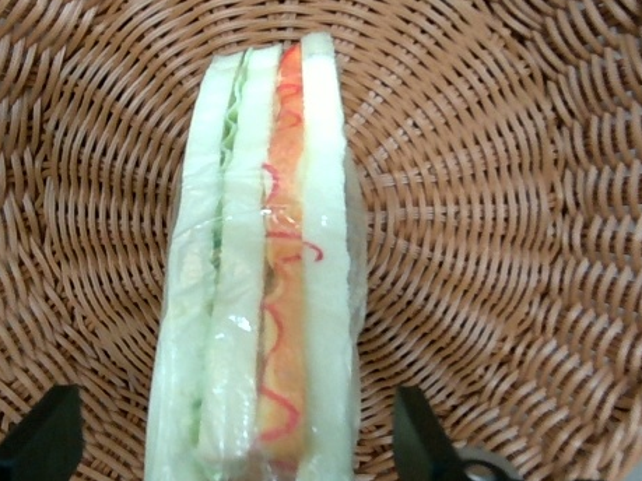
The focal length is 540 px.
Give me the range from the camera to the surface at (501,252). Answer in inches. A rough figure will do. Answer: It's about 9 inches away.
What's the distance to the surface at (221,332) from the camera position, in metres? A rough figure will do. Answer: The surface at (221,332) sits about 0.13 metres away.
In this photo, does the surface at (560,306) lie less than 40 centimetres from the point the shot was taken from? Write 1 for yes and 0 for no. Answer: 1
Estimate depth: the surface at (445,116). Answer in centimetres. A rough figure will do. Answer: 21 centimetres, roughly.
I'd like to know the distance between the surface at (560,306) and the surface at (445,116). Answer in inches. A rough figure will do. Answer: About 4 inches apart.
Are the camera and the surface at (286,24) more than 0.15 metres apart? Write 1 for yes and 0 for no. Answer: 1
